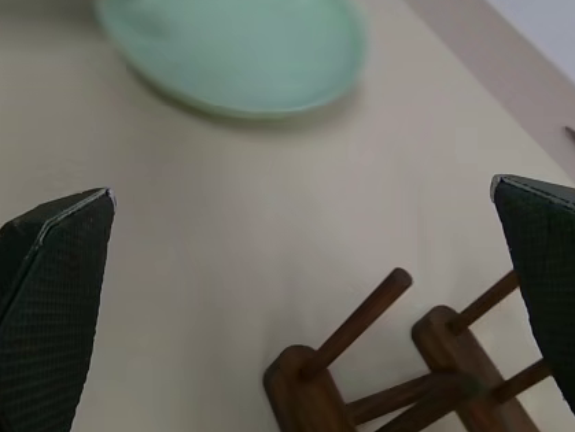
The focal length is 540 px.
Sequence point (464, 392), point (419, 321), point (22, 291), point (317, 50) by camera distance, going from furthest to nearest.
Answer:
1. point (317, 50)
2. point (419, 321)
3. point (464, 392)
4. point (22, 291)

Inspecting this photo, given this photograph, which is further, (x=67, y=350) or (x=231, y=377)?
(x=231, y=377)

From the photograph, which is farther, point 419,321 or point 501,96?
point 501,96

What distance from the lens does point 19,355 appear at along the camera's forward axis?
64mm

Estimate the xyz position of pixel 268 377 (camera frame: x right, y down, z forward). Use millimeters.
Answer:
(-9, 72, 248)

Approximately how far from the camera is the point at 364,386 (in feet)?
0.896

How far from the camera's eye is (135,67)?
1.152 ft

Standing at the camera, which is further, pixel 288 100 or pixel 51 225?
pixel 288 100

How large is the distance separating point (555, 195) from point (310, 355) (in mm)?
181

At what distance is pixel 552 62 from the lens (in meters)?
0.652

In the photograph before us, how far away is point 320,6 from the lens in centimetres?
47.0

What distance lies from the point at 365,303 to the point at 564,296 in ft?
0.500

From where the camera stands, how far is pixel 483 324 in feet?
1.089

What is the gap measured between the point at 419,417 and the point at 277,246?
13.1 centimetres

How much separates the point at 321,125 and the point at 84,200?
0.316 meters

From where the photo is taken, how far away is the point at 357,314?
0.774 ft

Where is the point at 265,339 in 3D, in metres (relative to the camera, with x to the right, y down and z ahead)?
(-0.011, 0.060, 0.269)

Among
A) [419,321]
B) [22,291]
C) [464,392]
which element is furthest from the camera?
[419,321]

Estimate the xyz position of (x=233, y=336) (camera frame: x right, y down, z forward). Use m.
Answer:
(-0.026, 0.057, 0.262)

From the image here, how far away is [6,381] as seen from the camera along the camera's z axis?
61 millimetres

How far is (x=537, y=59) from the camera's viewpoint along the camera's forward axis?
638 millimetres

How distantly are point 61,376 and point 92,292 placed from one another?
16 millimetres

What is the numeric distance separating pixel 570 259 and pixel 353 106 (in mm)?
357
